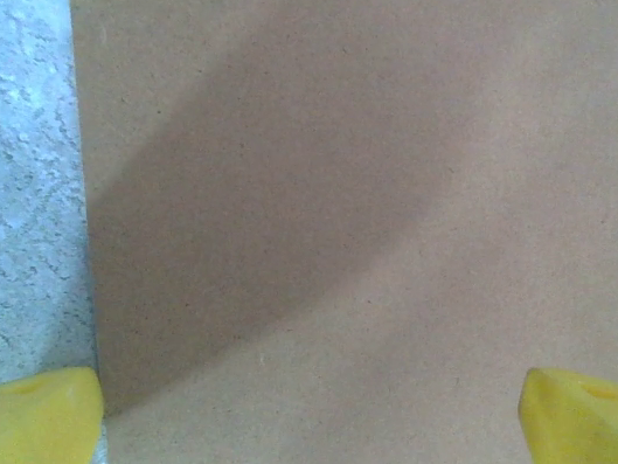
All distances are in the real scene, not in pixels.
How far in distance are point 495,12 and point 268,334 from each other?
11.1cm

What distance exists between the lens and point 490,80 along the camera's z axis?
13.2cm

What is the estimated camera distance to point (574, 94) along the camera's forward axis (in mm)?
149

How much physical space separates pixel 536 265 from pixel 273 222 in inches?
3.60

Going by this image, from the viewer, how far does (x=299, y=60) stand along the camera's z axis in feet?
0.35

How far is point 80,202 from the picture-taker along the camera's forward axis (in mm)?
88

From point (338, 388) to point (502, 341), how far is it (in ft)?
0.19

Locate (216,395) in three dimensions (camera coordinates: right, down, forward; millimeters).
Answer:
(-21, 37, 104)

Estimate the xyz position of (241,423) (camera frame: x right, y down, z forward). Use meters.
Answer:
(-0.016, 0.044, 0.107)

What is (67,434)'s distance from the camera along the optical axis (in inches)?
3.23

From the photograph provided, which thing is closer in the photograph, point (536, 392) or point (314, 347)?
point (536, 392)

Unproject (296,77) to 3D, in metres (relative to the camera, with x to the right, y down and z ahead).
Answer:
(-0.003, -0.036, 0.106)

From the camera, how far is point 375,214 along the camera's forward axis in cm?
11.8

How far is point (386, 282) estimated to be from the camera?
0.398 ft

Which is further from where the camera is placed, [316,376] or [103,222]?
[316,376]

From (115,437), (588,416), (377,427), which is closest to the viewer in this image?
(588,416)

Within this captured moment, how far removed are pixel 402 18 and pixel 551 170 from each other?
0.232 ft

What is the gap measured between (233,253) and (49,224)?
3.7 centimetres

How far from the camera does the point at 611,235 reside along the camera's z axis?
0.537 ft

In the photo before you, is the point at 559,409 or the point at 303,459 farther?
the point at 303,459

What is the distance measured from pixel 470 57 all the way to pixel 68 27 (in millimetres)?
102

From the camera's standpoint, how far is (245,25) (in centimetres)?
10.0

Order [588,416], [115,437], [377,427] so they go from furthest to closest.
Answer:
1. [377,427]
2. [115,437]
3. [588,416]
